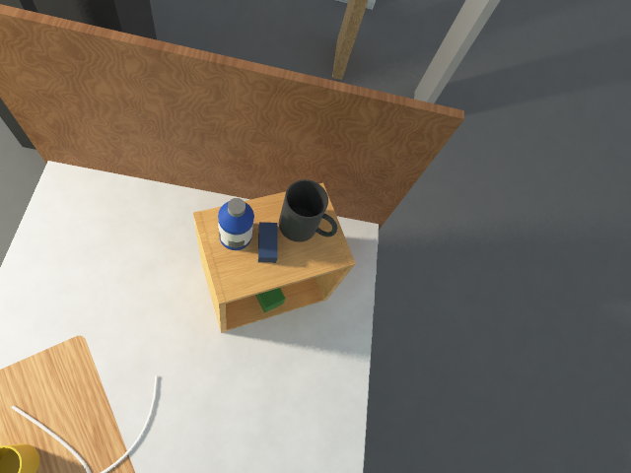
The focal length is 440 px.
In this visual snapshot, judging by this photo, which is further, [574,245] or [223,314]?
[574,245]

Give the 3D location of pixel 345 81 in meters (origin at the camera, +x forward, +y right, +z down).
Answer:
(2.433, 0.168, -0.867)

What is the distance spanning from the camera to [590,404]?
1.95m

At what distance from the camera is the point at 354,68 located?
8.147 feet

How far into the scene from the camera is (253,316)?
1.06 m

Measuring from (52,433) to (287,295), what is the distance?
1.873 feet

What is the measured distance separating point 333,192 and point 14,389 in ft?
2.72

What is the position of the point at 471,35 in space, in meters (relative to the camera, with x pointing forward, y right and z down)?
(1.858, 0.666, -0.856)

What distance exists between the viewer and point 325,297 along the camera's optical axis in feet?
3.55

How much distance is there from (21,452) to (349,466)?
2.157 ft

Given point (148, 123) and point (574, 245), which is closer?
point (148, 123)

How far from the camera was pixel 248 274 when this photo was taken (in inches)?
32.39

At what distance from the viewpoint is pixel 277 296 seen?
1.03 meters

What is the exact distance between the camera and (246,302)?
1.07m

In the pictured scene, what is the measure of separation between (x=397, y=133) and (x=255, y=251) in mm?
367

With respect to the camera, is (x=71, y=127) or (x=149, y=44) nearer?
(x=149, y=44)

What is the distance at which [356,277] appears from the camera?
3.809ft
